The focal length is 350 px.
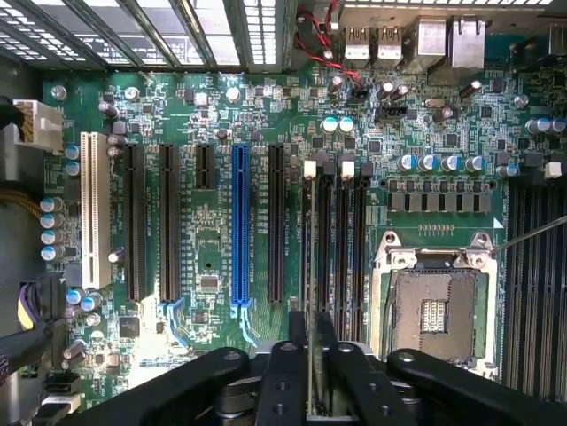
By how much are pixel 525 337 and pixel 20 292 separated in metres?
0.284

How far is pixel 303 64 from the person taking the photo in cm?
20.0

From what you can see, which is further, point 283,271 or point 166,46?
point 283,271

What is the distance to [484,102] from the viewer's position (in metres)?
0.205

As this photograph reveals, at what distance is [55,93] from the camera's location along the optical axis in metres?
0.199

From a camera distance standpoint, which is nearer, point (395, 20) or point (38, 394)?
point (395, 20)

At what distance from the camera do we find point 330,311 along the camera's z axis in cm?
20.6

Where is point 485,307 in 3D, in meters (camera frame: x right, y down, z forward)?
(0.123, 0.055, 0.210)

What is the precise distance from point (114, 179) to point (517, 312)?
0.253 meters

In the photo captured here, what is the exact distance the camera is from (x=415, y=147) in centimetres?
20.5

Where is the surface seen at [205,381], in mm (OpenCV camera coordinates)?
(-20, 43, 91)

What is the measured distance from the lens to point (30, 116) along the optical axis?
6.90 inches

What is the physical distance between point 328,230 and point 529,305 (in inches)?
5.17

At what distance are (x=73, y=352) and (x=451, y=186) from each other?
0.240 metres

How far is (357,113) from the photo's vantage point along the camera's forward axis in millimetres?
204

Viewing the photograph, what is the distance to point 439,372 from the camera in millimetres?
96

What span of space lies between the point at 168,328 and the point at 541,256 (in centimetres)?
22.4

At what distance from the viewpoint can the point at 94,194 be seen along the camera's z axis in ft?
0.617

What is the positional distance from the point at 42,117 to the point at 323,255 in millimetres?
170

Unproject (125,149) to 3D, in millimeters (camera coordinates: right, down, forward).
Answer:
(-87, -37, 193)

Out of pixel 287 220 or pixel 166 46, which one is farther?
pixel 287 220
